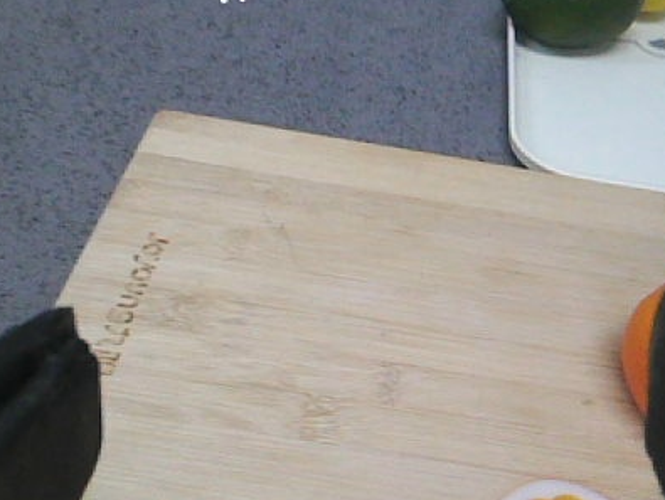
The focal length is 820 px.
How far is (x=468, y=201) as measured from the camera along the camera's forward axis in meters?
0.383

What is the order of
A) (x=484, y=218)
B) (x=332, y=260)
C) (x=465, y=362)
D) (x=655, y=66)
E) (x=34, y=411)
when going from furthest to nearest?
(x=655, y=66) > (x=484, y=218) > (x=332, y=260) > (x=465, y=362) > (x=34, y=411)

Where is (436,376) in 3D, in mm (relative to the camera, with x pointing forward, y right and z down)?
(316, 40, 48)

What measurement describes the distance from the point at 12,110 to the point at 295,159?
0.488 feet

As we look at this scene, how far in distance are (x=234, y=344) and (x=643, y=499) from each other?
156 millimetres

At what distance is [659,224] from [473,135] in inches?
4.40

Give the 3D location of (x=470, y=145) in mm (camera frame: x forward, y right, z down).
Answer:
(439, 74, -56)

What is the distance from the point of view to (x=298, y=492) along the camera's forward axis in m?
0.280

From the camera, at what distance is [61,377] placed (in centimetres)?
9.5

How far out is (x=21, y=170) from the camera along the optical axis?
1.301ft

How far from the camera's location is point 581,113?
466 millimetres

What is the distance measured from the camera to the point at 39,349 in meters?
0.093

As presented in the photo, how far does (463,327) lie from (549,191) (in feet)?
0.329

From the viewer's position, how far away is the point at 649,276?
0.361m

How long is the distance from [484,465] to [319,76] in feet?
0.846

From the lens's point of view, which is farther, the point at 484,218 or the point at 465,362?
the point at 484,218

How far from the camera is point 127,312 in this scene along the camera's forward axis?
1.063 ft

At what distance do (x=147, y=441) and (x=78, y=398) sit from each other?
197mm

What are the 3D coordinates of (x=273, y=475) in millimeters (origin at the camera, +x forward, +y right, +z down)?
(284, -19, 75)

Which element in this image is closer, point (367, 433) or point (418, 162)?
point (367, 433)

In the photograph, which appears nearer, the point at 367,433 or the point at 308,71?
the point at 367,433

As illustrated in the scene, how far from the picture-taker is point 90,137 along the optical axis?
41.7 cm

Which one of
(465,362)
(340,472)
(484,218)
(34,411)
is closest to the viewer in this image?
(34,411)
